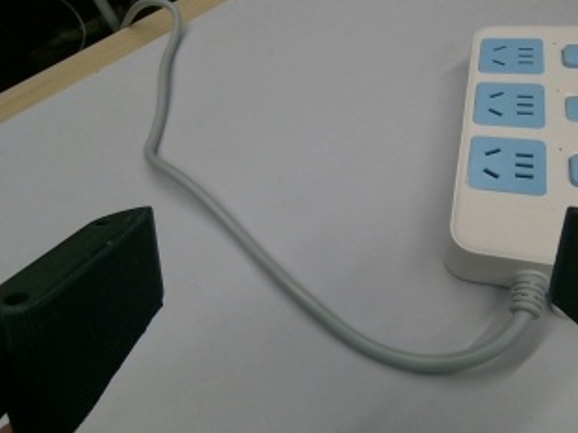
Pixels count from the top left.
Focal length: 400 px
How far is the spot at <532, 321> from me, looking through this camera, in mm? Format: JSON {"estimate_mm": 166}
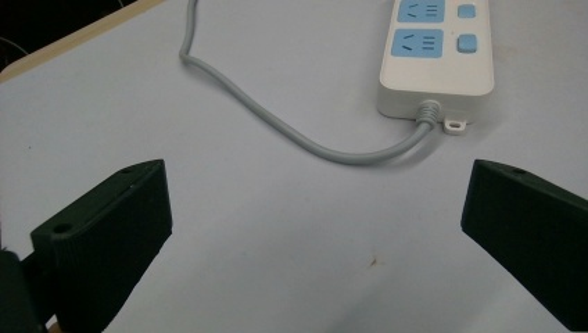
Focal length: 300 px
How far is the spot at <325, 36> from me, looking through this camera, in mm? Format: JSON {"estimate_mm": 292}
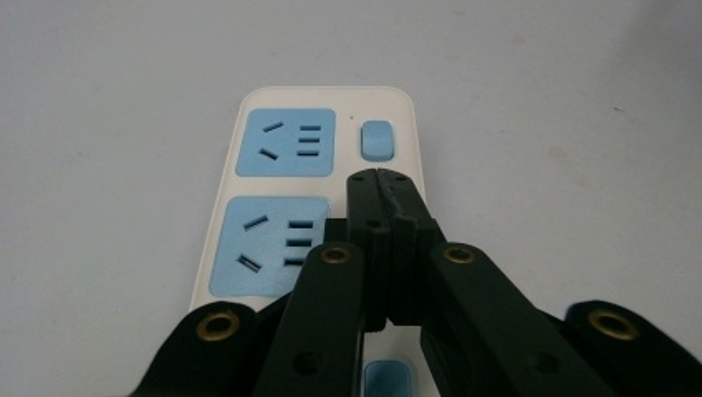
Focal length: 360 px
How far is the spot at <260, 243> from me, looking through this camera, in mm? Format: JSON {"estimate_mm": 110}
